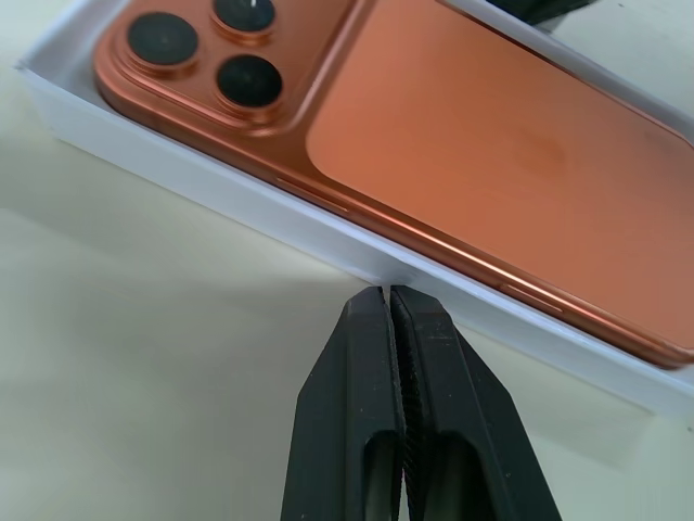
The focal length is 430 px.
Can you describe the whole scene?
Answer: A metallic orange phone with a raised camera area and dark round lenses sits in a shallow white box, placed at an angle on a pale surface. The closed black jaws of a gripper reach up from the bottom edge toward the side of the box. Part of a dark object is visible at the top edge.
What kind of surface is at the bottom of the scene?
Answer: A plain, pale off-white surface
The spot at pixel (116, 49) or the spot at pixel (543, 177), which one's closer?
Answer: the spot at pixel (116, 49)
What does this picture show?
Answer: An orange smartphone lies back side up in an open white box, with a black gripper's closed jaws pointing toward it.
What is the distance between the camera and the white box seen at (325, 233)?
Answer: 9.4 cm
